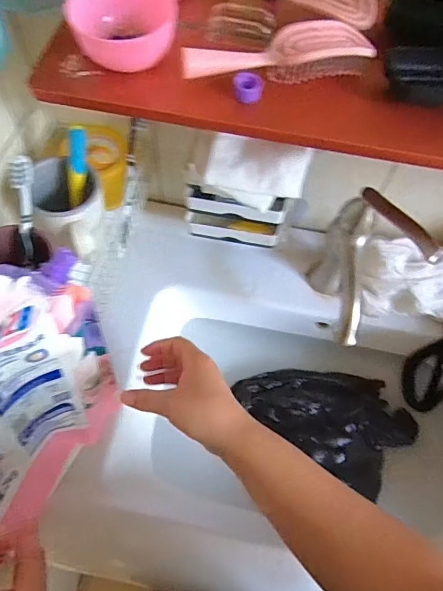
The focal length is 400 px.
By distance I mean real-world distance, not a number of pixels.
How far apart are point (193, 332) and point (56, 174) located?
1.297ft

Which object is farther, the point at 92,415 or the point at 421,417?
the point at 421,417

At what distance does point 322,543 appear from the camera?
0.297 meters

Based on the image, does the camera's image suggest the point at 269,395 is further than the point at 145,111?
Yes

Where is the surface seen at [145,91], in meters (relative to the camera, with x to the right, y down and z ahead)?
(-0.068, -0.184, 0.363)

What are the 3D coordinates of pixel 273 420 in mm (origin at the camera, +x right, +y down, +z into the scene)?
(74, 176, 565)

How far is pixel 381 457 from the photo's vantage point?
554 millimetres

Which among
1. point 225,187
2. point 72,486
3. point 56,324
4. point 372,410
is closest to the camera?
point 56,324

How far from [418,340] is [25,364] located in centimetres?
51.1

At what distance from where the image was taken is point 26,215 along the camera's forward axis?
0.394 metres

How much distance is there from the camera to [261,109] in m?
0.372

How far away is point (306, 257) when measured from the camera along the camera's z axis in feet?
1.937

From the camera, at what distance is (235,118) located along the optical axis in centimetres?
37.5

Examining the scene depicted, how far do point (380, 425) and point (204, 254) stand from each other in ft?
1.146

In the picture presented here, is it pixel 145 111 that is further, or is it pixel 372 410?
pixel 372 410

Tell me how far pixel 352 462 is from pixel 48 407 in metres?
0.388

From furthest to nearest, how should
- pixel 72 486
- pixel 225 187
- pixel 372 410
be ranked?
pixel 372 410, pixel 72 486, pixel 225 187

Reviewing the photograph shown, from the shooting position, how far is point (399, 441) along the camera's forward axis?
1.850 feet

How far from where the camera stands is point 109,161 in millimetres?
494

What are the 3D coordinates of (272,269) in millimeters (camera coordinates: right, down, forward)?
(77, -38, 602)

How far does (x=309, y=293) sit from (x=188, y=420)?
31.9 centimetres

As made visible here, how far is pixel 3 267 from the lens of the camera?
27.3 cm

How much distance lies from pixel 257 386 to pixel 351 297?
0.684 feet
